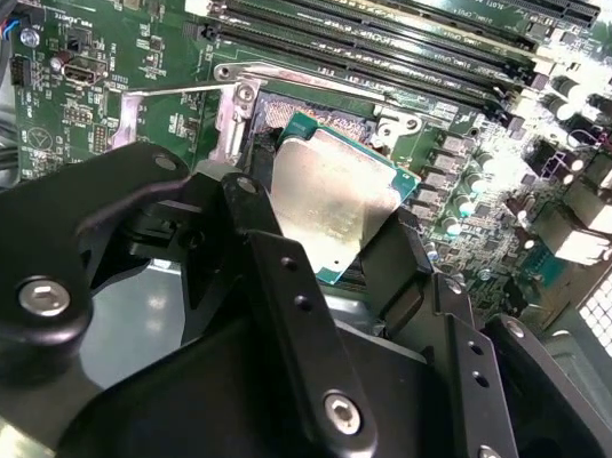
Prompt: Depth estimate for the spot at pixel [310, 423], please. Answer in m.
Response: It's about 0.061 meters away.

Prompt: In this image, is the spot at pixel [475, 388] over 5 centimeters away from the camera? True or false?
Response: True

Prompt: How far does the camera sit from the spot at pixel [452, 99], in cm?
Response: The spot at pixel [452, 99] sits about 21.6 centimeters away.

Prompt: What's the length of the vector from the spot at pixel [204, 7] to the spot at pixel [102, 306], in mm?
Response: 154 millimeters

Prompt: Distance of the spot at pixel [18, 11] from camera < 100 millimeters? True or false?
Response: False

